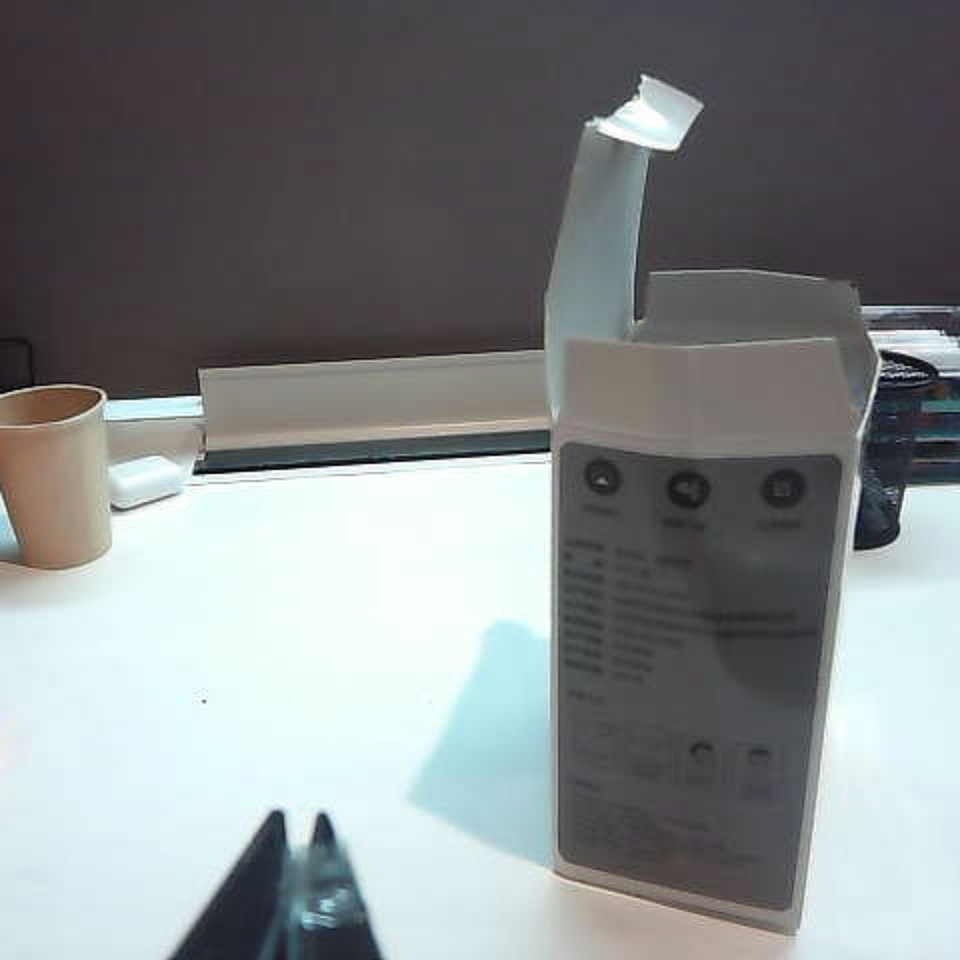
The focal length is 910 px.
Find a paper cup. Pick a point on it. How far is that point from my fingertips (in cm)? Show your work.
Where the fingertips would meet: at (296, 846), depth ≈ 9.5 cm
Paper cup: at (41, 431), depth ≈ 49.7 cm
Forward = object depth - fingertip depth = 49.7 - 9.5 = 40.2 cm
Right of the fingertips ≈ -17.9 cm
Down from the fingertips ≈ -6.6 cm
Total distance = √(forward² + right² + down²) = √(40.2² + (-17.9)² + (-6.6)²) = 44.5 cm
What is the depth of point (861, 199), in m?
0.749
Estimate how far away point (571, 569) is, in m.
0.265
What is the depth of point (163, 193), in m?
0.708
